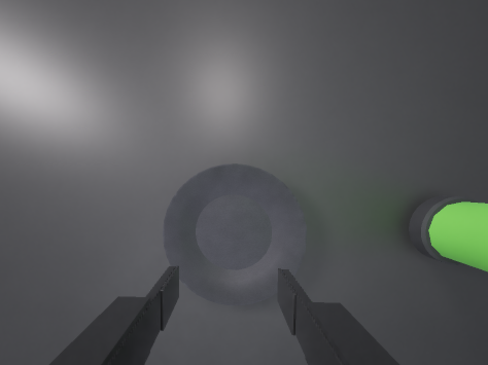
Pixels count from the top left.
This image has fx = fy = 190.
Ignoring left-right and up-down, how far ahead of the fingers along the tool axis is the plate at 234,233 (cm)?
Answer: 13.8
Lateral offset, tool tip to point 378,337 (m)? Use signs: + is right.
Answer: 0.217
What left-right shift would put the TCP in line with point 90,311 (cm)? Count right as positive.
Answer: -22.1
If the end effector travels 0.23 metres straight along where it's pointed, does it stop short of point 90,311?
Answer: nope
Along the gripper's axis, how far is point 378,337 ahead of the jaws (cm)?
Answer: 13.6
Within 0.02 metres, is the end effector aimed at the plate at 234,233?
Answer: yep
